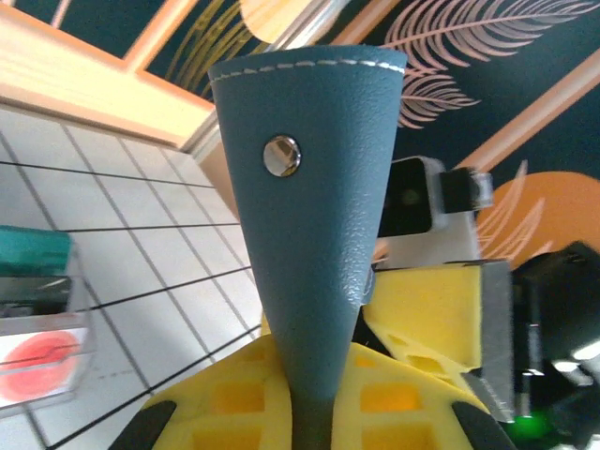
The teal card @ (28, 251) — depth (cm)? Answer: 29.0 cm.
Work out how far the teal card @ (28, 251) is from the surface at (119, 252). Give it in cm. Answer: 16.4 cm.
How far off is the card holder @ (308, 234) from whoever took this picture (cm)? Answer: 6.4 cm.
Distance of the red-blotched card @ (42, 362) from the lens (cm)? Answer: 27.0 cm.
Estimate the distance between the camera and the surface at (271, 412). Give it in cm. Answer: 6.2 cm.
The round metal snap @ (282, 156) — depth (cm)? Answer: 6.1 cm.
i need the depth for the surface at (123, 365)
Give it in cm. Answer: 35.7 cm.
Is the surface at (434, 409) less than 3.5 cm away from where the picture was taken? Yes or no? Answer: No.
